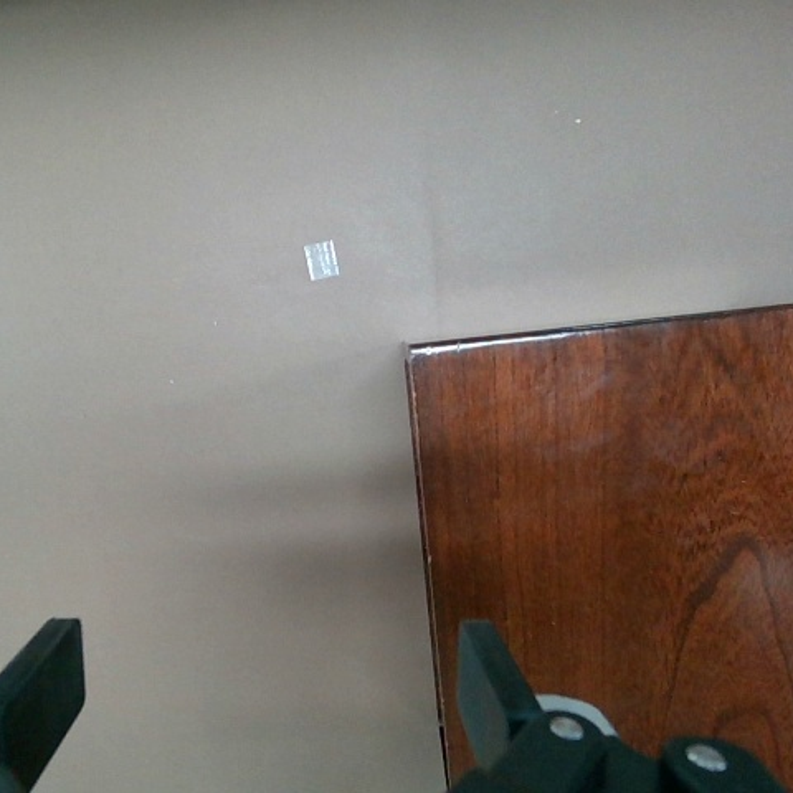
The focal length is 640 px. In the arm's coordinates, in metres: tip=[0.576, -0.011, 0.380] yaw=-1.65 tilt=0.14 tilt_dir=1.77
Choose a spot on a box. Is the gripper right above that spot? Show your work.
Box: pixel (635, 531)
Spot straight below the gripper: (356, 420)
Error right in the image ≈ 0.153 m
Error up in the image ≈ -0.025 m
Image right, in the arm's axes = (cos(yaw), sin(yaw)) = (cos(-1.65), sin(-1.65)) = (-0.079, -0.997)
Image up, in the arm's axes = (-sin(yaw), cos(yaw)) = (0.997, -0.079)
Move = error right · image right + error up · image up = 0.153 · (-0.079, -0.997) + (-0.025) · (0.997, -0.079) = (-0.037, -0.151) m
New position = tip + move = (0.576, -0.011) + (-0.037, -0.151) = (0.539, -0.162) m
Length of the move = √((-0.037)² + (-0.151)²) = 0.155 m
Lined up (within 0.02 m)? 0.155 ≥ 0.02, so no
